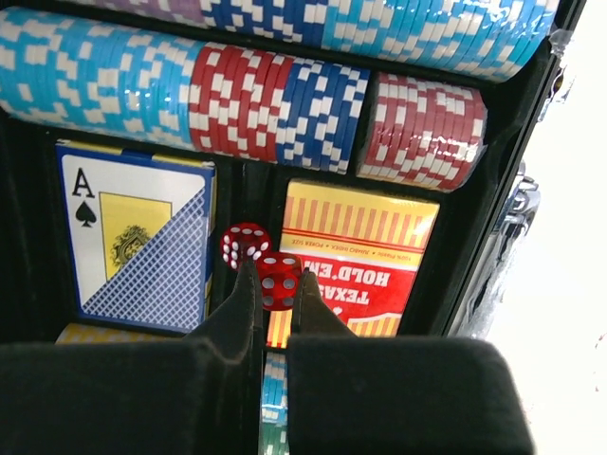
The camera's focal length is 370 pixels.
| pixel x=434, y=118 z-depth | 125 mm. |
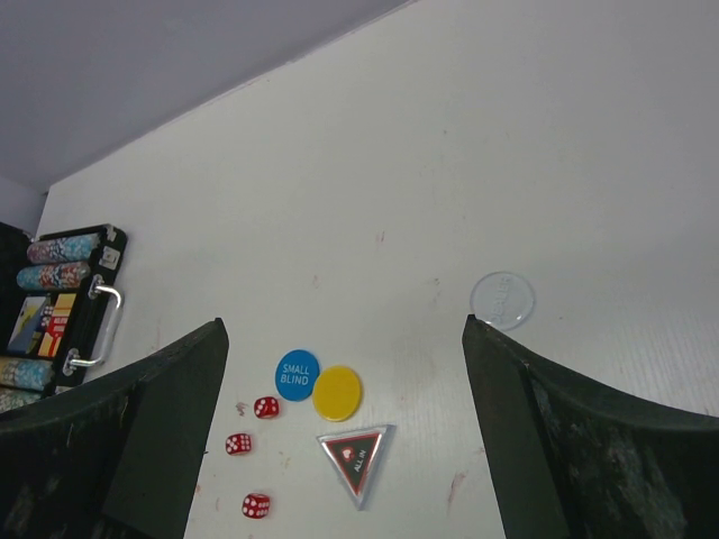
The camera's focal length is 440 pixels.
| pixel x=142, y=326 z-depth | 578 mm. |
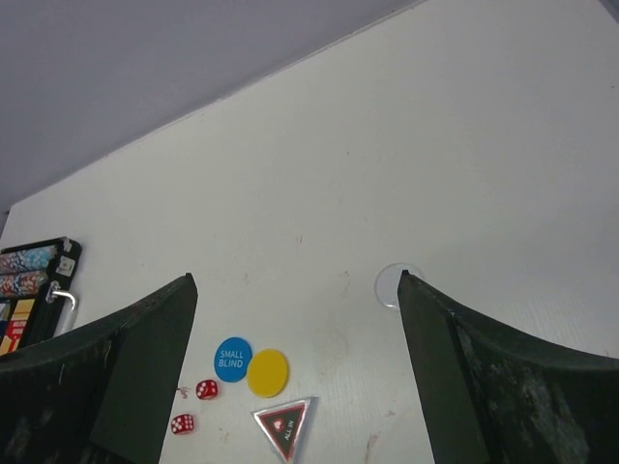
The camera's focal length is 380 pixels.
| pixel x=217, y=121 z-depth | 645 mm. |
